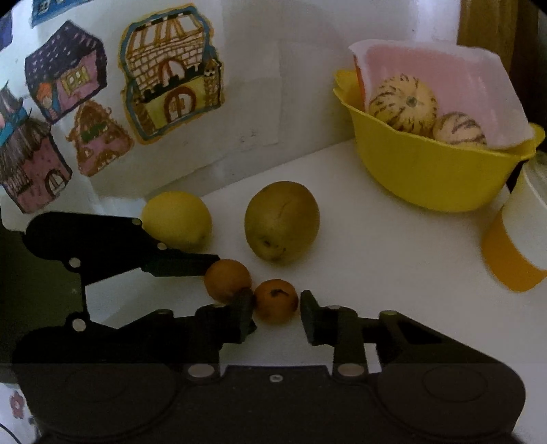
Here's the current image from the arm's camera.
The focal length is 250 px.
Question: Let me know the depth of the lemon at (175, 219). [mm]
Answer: 172 mm

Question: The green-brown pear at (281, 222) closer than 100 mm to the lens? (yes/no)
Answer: No

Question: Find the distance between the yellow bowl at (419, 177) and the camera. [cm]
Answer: 17.2 cm

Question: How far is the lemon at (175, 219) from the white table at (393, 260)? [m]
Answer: 0.170 m

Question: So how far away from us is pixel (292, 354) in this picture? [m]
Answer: 0.153 m

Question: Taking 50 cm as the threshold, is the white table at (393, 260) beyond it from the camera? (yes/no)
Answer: No

